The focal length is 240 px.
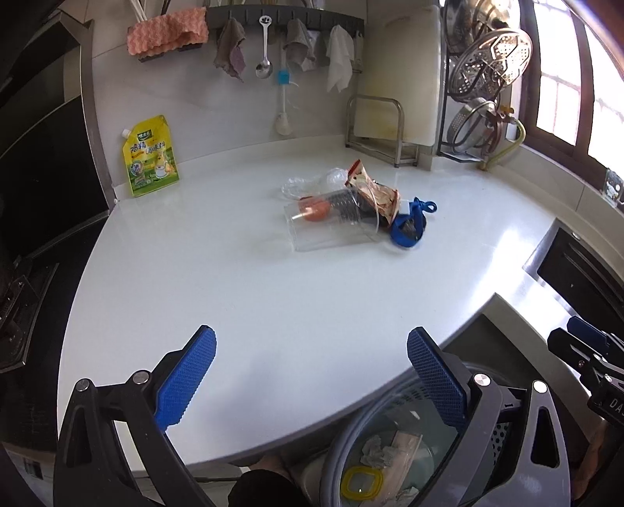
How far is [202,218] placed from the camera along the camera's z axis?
33.7 centimetres

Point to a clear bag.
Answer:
[308, 181]

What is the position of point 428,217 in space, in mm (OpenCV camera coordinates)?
(179, -69, 337)

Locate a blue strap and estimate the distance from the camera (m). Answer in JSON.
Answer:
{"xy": [410, 226], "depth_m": 0.276}

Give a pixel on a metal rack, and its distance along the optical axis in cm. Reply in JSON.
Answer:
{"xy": [399, 133], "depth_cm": 46.6}

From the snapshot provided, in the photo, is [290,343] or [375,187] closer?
[290,343]

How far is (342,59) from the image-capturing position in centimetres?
42.5

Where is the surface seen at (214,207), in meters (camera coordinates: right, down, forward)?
(-0.162, -0.090, 0.365)

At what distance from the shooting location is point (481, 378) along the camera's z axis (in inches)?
2.49

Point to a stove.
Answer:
(23, 289)

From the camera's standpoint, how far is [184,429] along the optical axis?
4.71 inches

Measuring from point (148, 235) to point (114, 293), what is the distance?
12.5 cm

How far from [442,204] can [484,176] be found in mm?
371

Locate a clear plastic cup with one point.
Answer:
(332, 228)

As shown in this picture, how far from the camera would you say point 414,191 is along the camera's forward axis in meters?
0.416

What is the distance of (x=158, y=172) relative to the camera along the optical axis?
1.460 ft

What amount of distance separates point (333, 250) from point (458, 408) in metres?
0.226

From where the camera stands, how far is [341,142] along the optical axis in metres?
0.659

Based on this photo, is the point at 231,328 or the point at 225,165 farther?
the point at 225,165

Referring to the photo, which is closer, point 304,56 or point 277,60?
point 304,56

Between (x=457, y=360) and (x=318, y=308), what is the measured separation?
143 mm

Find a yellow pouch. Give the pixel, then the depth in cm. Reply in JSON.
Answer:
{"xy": [150, 160], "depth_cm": 42.7}

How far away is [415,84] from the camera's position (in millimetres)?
388
